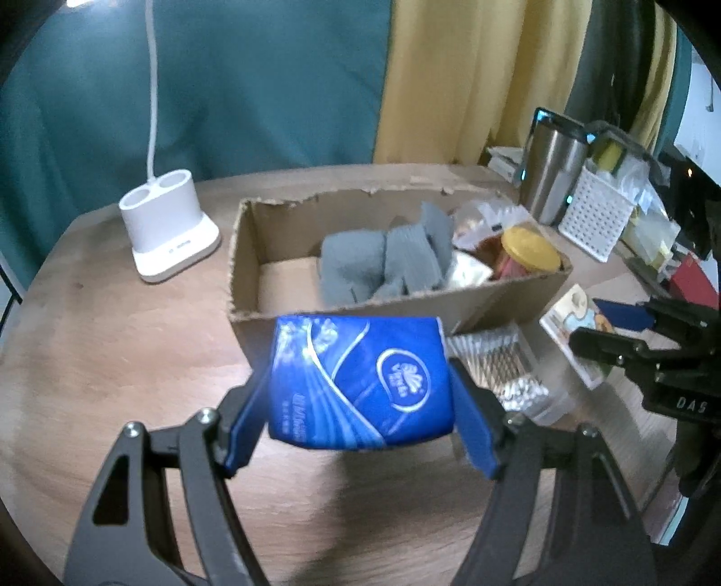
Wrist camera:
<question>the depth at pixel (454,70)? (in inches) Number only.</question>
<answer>12.3</answer>
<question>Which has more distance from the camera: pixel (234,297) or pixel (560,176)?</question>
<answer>pixel (560,176)</answer>
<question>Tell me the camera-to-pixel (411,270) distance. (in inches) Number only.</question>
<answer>7.3</answer>
